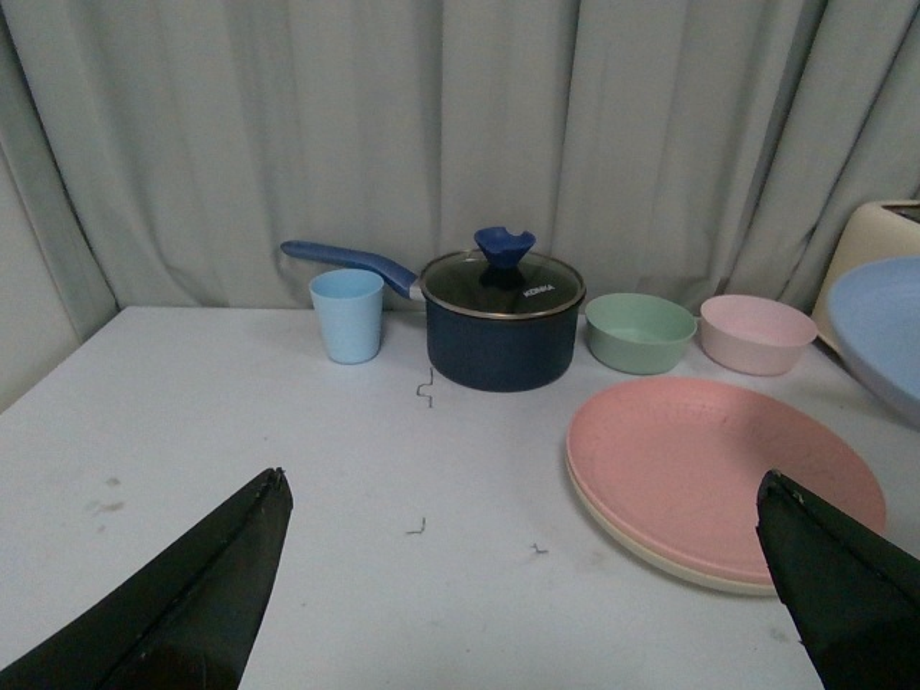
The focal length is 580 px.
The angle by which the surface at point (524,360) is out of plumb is 5°.
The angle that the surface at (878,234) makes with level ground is 85°.
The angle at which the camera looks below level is 30°.
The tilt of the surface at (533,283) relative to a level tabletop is 2°.
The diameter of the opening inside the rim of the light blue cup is 6.8 cm.
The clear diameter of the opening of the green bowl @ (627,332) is 11.4 cm.
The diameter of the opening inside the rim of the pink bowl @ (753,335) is 11.6 cm.
